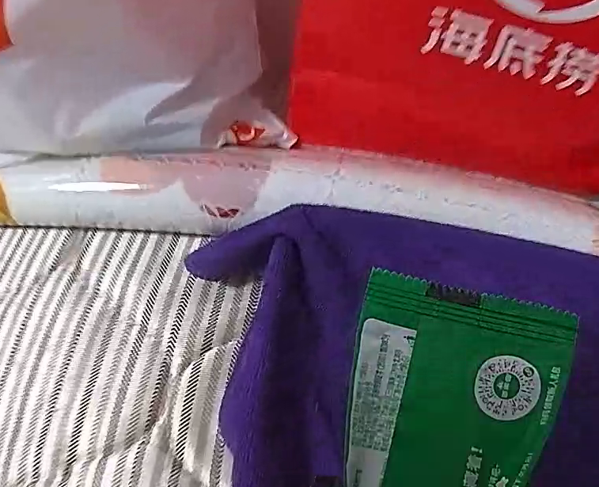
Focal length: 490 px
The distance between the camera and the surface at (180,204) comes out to 22.4 cm.
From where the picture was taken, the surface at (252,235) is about 19.7 cm away.
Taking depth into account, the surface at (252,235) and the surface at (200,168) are 5.3 cm apart.
